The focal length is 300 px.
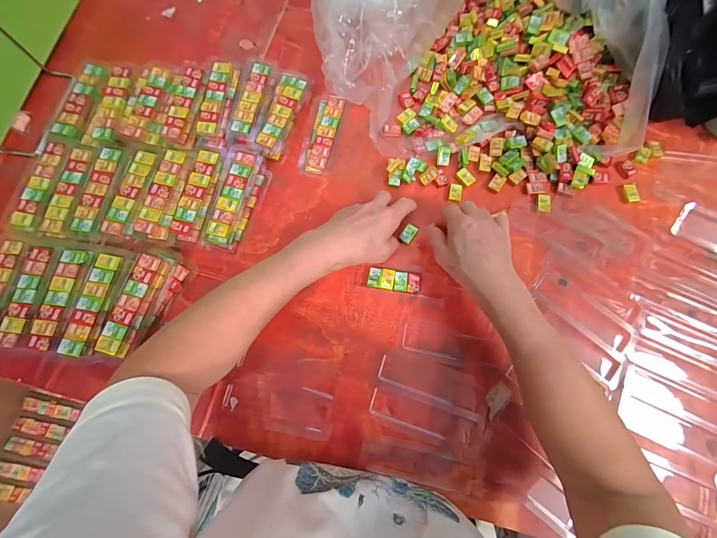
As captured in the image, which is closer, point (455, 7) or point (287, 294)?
point (287, 294)

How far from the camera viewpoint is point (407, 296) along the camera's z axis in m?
0.40

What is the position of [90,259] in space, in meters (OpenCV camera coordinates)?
(-0.328, -0.011, 0.370)

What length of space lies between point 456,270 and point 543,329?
0.328 feet

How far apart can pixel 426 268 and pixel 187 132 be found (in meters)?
0.38

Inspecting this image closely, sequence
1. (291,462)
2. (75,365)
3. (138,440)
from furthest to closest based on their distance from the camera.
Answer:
(75,365), (291,462), (138,440)

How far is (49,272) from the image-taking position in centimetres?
36.5

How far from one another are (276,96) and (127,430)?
16.97 inches

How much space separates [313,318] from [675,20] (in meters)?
0.57

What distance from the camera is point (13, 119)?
450 millimetres

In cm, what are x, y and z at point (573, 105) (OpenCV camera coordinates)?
(31.0, -23.6, 43.6)

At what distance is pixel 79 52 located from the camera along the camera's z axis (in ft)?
1.59

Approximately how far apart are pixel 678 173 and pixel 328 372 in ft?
1.90

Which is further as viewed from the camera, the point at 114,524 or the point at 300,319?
the point at 300,319

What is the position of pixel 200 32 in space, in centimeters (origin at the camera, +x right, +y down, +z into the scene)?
(-26.2, -39.1, 50.1)

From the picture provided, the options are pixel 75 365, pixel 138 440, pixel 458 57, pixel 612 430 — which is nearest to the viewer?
pixel 138 440

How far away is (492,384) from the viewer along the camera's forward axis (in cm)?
37.0

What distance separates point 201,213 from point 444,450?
41.7 cm

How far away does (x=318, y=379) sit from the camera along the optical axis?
0.37 metres

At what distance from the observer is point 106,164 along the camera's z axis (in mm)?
405

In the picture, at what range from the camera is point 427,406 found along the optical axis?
0.36m

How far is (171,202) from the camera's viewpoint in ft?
1.30
